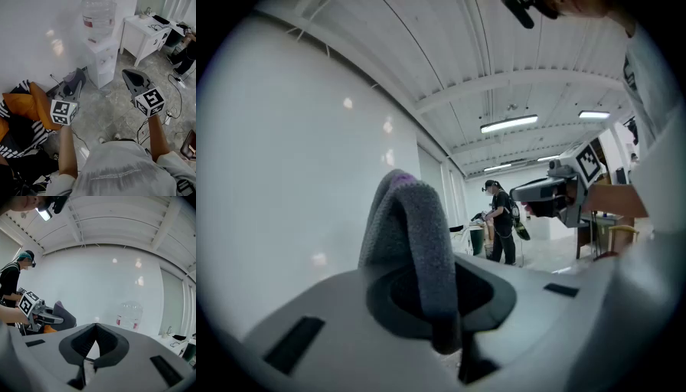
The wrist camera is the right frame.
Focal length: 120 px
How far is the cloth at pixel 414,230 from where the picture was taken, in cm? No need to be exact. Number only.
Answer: 7
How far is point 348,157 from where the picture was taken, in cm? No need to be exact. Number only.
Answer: 70
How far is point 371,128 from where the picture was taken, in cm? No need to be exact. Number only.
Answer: 93
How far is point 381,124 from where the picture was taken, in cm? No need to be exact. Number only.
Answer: 106
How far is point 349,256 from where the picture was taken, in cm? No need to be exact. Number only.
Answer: 58
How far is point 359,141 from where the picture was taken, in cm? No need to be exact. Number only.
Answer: 80
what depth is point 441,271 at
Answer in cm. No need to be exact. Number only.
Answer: 6
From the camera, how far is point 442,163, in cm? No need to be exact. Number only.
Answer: 337
